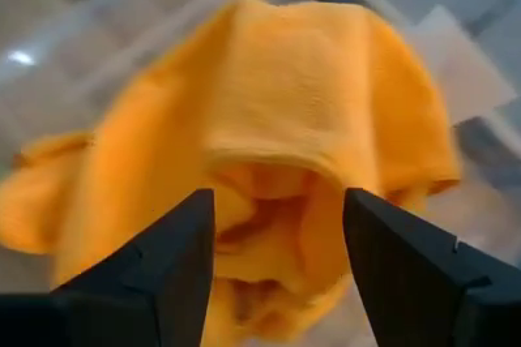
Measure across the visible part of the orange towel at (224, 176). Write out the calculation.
True size ~ 14.4 cm
Endpoints: (147, 68), (324, 315)
Size in pixels = sqrt((324 - 147)**2 + (315 - 68)**2) = 304 px
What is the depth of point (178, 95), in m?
0.203
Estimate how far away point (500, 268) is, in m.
0.066
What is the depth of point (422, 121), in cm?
19.9
